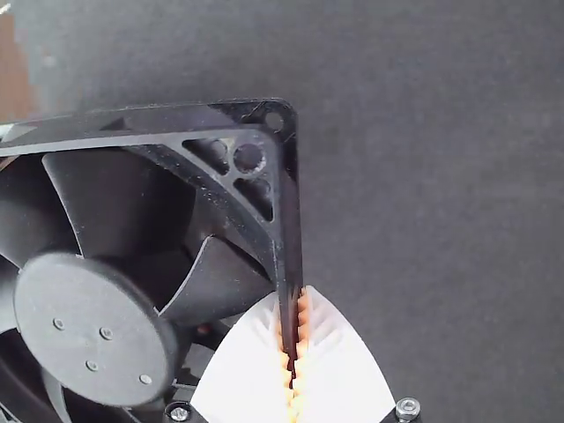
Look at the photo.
Seen from the camera, the point at (501, 91) lies at a depth of 0.279 meters.
From the look of it, the point at (449, 204) is 0.296 meters from the camera.
In this image, the depth of the point at (418, 308) is roughly 0.306 meters.
The vector from the point at (418, 308) to the point at (471, 382) has a length of 0.069 meters.
The actual distance between the point at (501, 91) and the point at (291, 69) is close to 0.144 meters.
